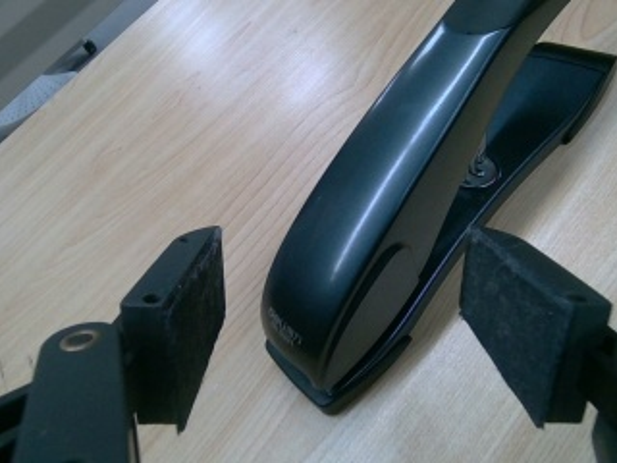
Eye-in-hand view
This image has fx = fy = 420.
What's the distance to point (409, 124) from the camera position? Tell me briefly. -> About 5.8 inches.
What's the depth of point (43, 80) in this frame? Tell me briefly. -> I'd say 65.6 inches.
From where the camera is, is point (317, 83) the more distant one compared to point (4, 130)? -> No.
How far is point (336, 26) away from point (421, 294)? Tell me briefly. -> It's about 10.0 inches.
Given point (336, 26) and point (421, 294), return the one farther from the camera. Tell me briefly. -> Point (336, 26) is deeper.
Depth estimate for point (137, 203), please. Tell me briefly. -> That's 12.5 inches.
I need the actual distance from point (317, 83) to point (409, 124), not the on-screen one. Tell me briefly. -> approx 7.3 inches
